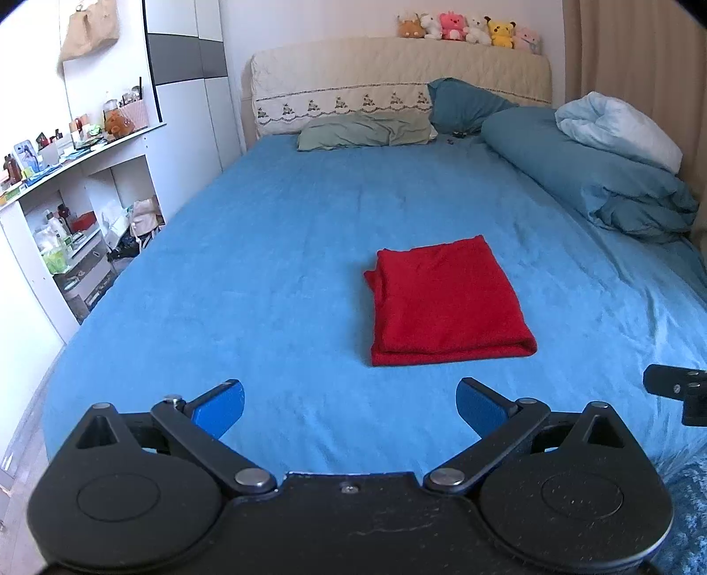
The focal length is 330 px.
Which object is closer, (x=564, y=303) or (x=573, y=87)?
(x=564, y=303)

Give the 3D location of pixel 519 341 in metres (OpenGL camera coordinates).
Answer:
(0.224, -0.043, -0.399)

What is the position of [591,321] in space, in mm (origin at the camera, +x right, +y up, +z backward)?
(386, -20, -430)

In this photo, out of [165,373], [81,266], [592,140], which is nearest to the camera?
[165,373]

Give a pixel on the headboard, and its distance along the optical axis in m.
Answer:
[398,75], 1.389 m

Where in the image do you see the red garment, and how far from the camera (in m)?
[449, 303], 0.469 m

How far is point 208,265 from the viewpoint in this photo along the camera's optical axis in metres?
0.636

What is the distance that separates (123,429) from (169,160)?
1.301 m

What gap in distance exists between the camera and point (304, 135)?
135.3cm

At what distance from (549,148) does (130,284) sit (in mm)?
1159

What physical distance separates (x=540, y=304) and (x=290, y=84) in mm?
1694

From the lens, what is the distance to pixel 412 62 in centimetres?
133.4

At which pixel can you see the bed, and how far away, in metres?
(265, 274), 0.594 metres

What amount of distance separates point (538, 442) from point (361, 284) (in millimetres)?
474

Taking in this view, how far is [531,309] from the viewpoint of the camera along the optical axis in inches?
18.19

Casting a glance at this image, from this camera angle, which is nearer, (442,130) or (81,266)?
(81,266)

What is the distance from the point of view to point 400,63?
1344mm

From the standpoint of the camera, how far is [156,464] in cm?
5.9

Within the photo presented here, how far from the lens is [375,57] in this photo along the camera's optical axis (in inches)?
52.93

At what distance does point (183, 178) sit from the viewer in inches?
45.26
